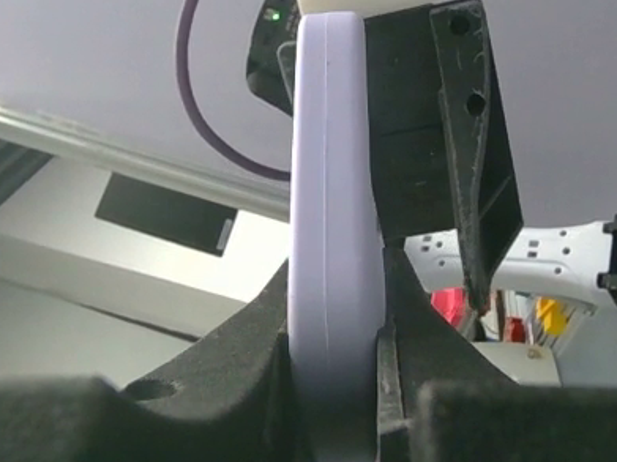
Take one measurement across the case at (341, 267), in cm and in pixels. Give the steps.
Real size ≈ 1.3 cm
Edge pixels: (289, 267), (382, 267)
Apparent size = 382 - 289 = 93 px
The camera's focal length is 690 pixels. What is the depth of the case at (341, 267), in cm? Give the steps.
Distance = focal length × real size / apparent size = 690 × 1.3 / 93 = 9.6 cm
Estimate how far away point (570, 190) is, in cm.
88.3
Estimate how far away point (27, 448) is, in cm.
3.3
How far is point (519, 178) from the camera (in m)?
0.879
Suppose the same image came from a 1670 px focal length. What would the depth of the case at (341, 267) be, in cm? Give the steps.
Distance = focal length × real size / apparent size = 1670 × 1.3 / 93 = 23.3 cm
